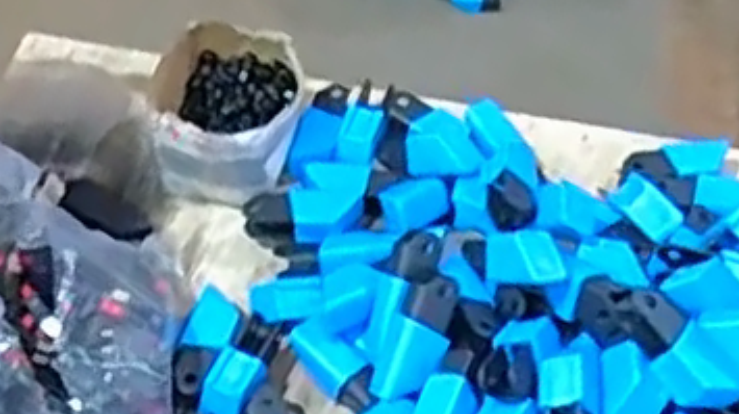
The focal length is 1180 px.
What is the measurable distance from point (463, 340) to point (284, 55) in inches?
11.51

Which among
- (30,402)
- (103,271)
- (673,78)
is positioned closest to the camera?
(30,402)

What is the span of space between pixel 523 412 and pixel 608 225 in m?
0.185

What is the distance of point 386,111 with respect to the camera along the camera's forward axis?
36.77 inches

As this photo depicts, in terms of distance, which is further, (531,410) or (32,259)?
(32,259)

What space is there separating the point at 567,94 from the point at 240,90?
45.73 inches

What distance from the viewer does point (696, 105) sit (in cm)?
204.2

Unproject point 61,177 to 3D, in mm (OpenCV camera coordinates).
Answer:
(-238, -23, 906)

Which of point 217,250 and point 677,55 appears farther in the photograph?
point 677,55

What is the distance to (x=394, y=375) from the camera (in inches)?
29.26

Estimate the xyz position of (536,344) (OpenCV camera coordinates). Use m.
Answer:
(0.103, 0.085, 0.736)

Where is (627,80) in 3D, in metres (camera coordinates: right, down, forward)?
(0.442, -0.217, 2.067)

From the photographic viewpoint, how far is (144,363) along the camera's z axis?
75.5cm

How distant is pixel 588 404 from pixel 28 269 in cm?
38.1

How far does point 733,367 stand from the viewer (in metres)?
0.691

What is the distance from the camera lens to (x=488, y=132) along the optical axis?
3.005 feet

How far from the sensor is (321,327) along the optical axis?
788 millimetres

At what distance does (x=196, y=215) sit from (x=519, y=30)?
4.568ft

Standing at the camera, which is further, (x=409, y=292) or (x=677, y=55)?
(x=677, y=55)

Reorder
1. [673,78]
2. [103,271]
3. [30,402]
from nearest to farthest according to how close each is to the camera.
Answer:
[30,402] < [103,271] < [673,78]

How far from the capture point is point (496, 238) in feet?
2.561

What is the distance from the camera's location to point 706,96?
2.069 meters

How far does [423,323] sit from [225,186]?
21.7 centimetres
